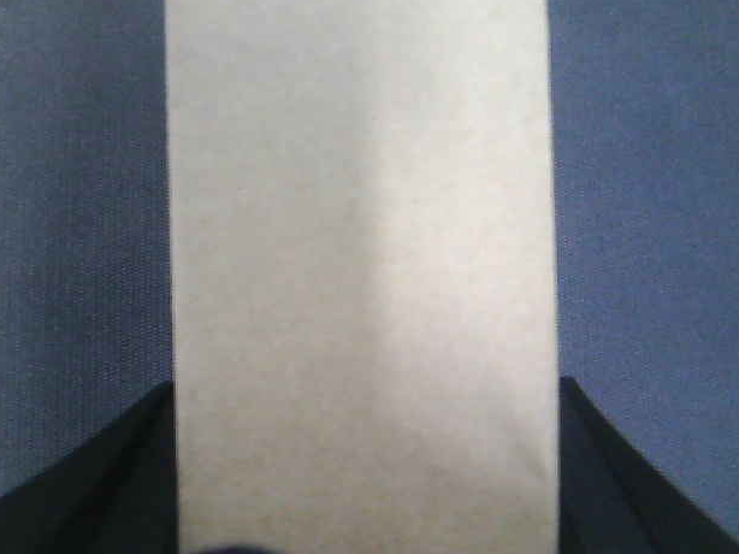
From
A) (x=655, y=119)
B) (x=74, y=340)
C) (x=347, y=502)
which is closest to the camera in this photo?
(x=347, y=502)

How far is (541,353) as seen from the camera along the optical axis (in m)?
0.081

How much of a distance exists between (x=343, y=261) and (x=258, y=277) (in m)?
0.012

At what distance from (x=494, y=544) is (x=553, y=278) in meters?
0.036

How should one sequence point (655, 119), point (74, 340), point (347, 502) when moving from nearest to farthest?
point (347, 502) → point (74, 340) → point (655, 119)

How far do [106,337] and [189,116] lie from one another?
178 mm

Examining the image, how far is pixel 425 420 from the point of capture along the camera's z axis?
0.259 ft

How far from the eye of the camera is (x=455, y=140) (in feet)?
0.263

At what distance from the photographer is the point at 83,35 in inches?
9.66

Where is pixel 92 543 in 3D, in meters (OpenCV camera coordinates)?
(-0.035, 0.033, 0.076)

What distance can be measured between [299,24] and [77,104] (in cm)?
20.1

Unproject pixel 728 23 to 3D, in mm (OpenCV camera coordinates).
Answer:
(161, -114, 267)

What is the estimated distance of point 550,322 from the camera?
0.268ft

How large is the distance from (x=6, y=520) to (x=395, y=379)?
4.8 cm

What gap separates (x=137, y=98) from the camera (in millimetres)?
246

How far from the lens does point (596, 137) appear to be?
257mm

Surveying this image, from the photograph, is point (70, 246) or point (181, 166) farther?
point (70, 246)

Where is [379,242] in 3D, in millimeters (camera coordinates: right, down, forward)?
(1, -5, 79)

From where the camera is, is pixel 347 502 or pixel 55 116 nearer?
pixel 347 502

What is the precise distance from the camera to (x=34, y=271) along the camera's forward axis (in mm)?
233

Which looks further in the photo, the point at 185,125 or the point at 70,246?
the point at 70,246

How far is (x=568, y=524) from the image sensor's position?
0.080m

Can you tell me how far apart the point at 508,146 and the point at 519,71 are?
0.010 meters
